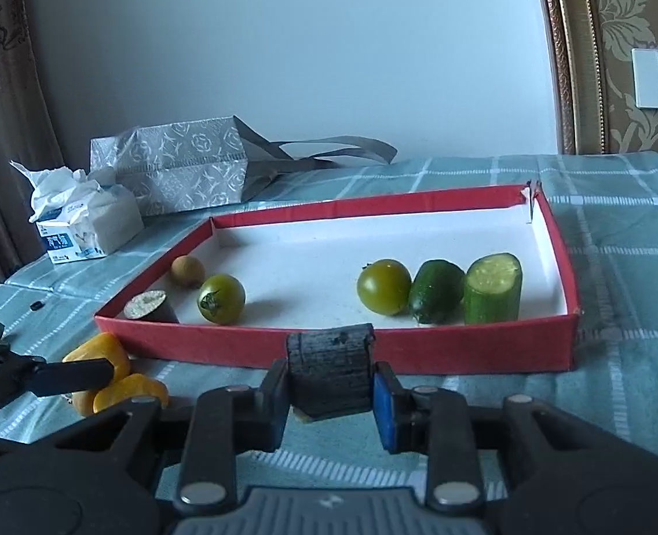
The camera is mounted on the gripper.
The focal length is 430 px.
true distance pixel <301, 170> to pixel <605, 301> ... 51 cm
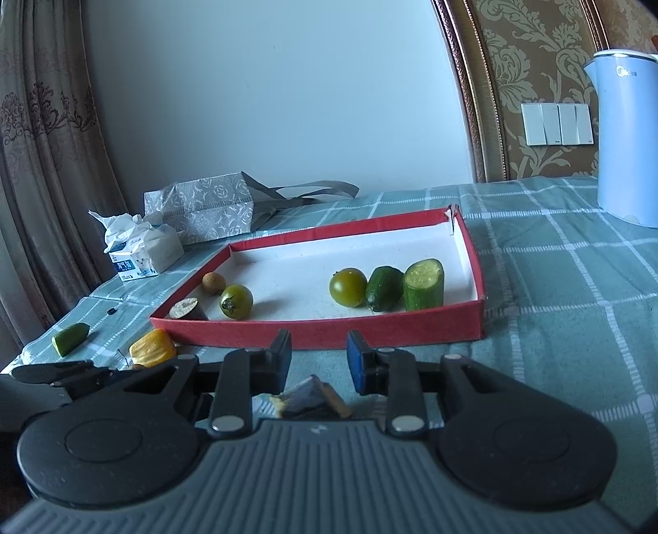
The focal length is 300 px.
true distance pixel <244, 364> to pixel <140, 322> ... 36 cm
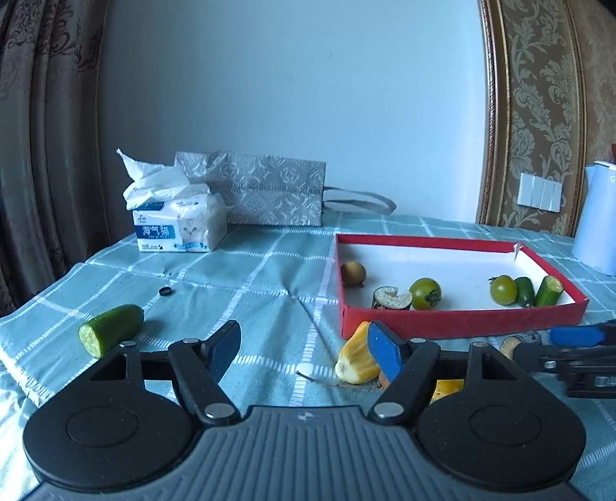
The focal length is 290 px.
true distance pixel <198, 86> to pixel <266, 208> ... 54 cm
